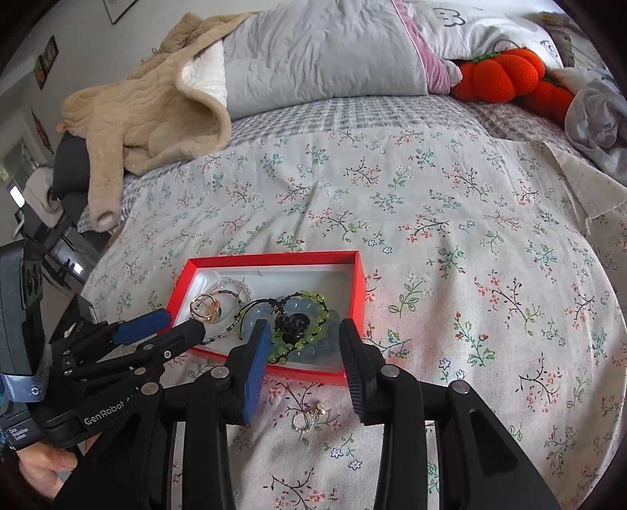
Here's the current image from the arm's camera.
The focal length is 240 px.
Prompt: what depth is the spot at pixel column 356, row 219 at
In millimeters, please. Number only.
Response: 278

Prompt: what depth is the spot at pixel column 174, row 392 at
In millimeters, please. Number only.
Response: 68

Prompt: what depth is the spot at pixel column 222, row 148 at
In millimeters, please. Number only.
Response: 458

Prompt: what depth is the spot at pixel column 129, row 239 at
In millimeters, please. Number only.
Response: 468

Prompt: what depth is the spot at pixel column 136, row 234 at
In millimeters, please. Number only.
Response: 466

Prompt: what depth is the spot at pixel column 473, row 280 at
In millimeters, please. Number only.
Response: 188

